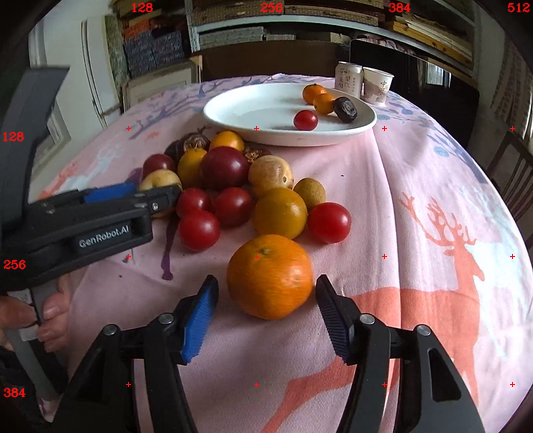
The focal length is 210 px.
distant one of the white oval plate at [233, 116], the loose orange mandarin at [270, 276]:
the white oval plate
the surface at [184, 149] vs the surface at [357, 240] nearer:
the surface at [357, 240]
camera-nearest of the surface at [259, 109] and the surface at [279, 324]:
the surface at [279, 324]
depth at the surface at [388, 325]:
10.1 cm
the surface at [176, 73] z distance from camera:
91.5 cm
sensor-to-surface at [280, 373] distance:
9.0 cm
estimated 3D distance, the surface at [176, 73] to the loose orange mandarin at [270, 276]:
139.9 cm
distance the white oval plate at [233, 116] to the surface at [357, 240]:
26.3 cm
